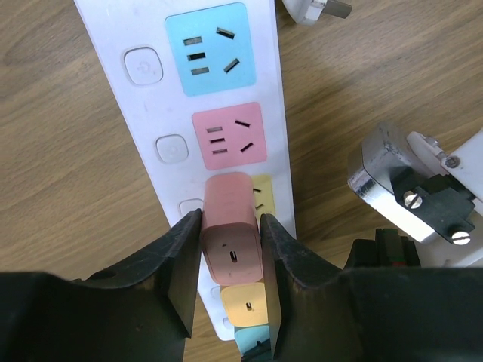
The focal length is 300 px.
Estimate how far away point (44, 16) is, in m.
0.146
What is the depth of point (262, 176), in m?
0.166
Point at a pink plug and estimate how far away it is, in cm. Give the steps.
Pixel: (226, 197)
Edges: (222, 174), (235, 284)
Apparent span = √((235 − 222)² + (284 − 174)²) = 111 px
Physical span ≈ 5.8 cm
Depth = focal length × physical span ÷ apparent span = 300 × 5.8 ÷ 111 = 15.7 cm
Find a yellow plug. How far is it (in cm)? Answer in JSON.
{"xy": [246, 303], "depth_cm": 16.9}
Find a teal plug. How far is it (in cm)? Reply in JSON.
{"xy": [253, 343], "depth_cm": 18.8}
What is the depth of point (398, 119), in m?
0.190
